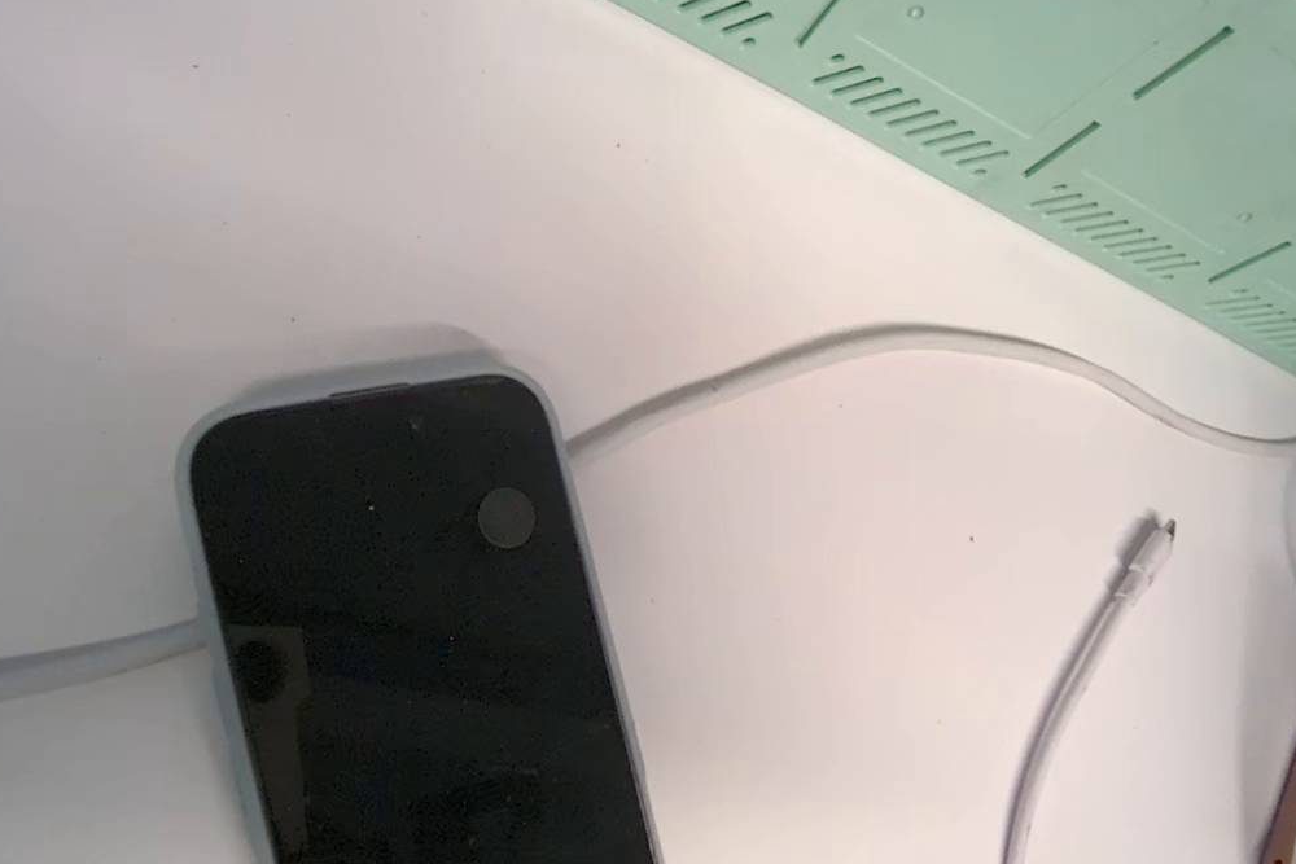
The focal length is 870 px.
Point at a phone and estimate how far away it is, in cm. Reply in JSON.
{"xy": [402, 602], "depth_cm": 16.5}
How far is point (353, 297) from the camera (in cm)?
18.6
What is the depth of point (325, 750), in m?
0.155
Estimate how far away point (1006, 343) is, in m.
0.258
